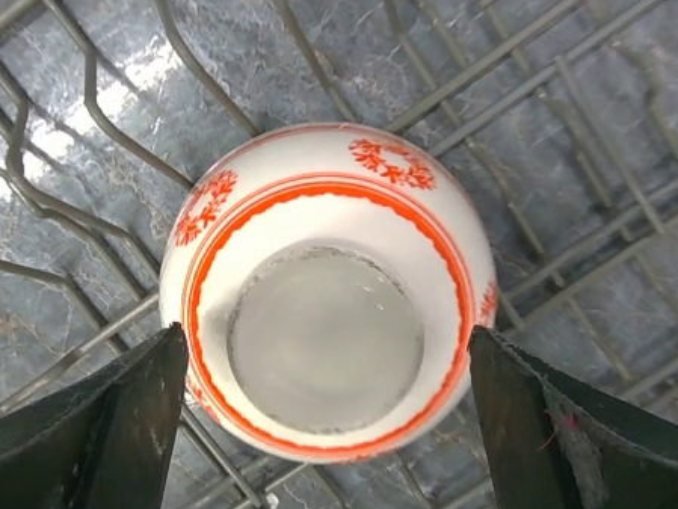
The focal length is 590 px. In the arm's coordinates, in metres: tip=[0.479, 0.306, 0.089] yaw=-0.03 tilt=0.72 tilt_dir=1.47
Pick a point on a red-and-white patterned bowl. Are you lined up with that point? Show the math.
Red-and-white patterned bowl: at (329, 275)
Going straight down, the gripper lands at: (328, 345)
Error right in the picture ~ 0.000 m
Error up in the picture ~ 0.018 m
Picture right, in the arm's axes = (cos(yaw), sin(yaw)) = (cos(-0.03), sin(-0.03)) = (1.000, -0.030)
Picture up, in the arm's axes = (-sin(yaw), cos(yaw)) = (0.030, 1.000)
Move = error right * picture right + error up * picture up = 0.000 * (1.000, -0.030) + 0.018 * (0.030, 1.000) = (0.001, 0.018) m
Goal = tip + move = (0.479, 0.306) + (0.001, 0.018) = (0.480, 0.324) m
Length of the move = sqrt(0.001**2 + 0.018**2) = 0.018 m
Lined up (within 0.02 m)? 0.018 < 0.02, so yes
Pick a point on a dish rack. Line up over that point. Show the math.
Dish rack: at (604, 61)
Going straight down, the gripper lands at: (328, 345)
Error right in the picture ~ 0.100 m
Error up in the picture ~ 0.081 m
Picture right, in the arm's axes = (cos(yaw), sin(yaw)) = (cos(-0.03), sin(-0.03)) = (1.000, -0.030)
Picture up, in the arm's axes = (-sin(yaw), cos(yaw)) = (0.030, 1.000)
Move = error right * picture right + error up * picture up = 0.100 * (1.000, -0.030) + 0.081 * (0.030, 1.000) = (0.102, 0.078) m
Goal = tip + move = (0.479, 0.306) + (0.102, 0.078) = (0.581, 0.384) m
Length of the move = sqrt(0.102**2 + 0.078**2) = 0.128 m
Lined up to begin with (within 0.02 m)? 0.128 >= 0.02, so no
